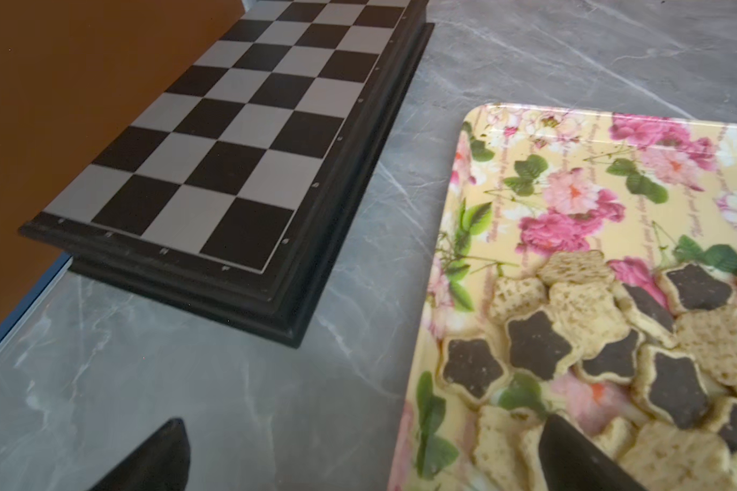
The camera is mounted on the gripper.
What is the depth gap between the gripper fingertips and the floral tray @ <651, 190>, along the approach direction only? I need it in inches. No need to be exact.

5 inches.

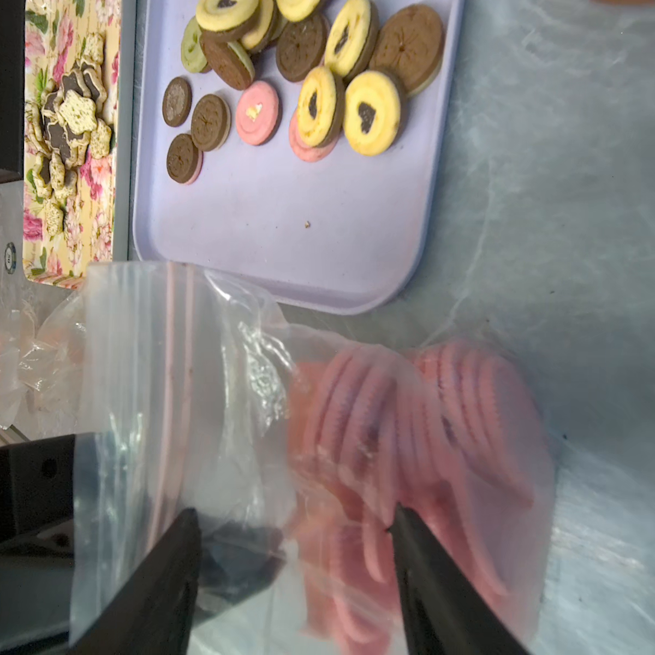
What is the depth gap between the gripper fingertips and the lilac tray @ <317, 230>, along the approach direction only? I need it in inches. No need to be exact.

5 inches.

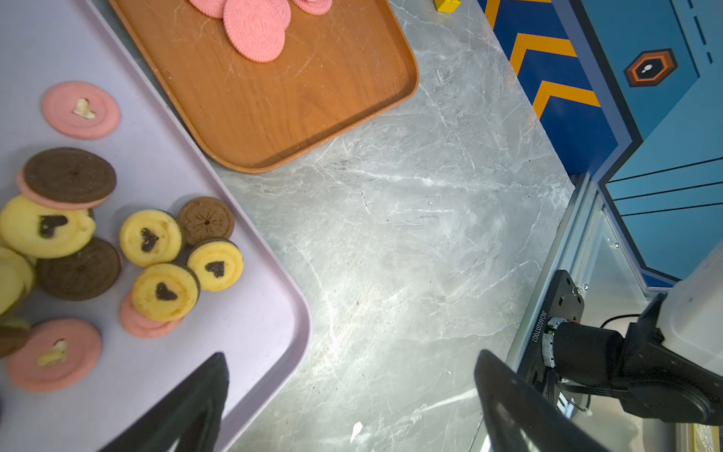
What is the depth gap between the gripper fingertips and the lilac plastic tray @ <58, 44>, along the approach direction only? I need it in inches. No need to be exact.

4 inches.

